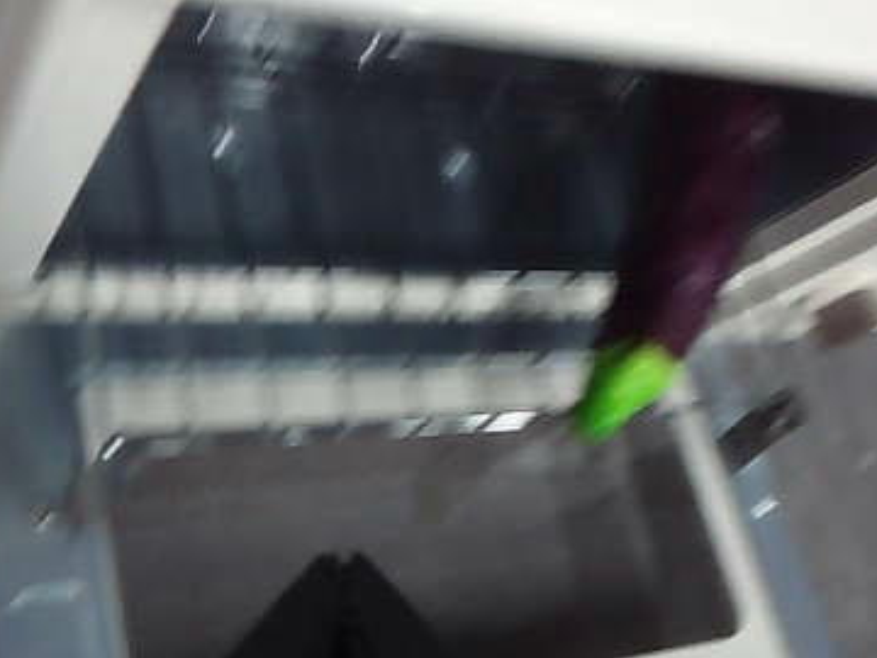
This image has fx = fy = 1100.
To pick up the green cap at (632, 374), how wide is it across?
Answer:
1.9 cm
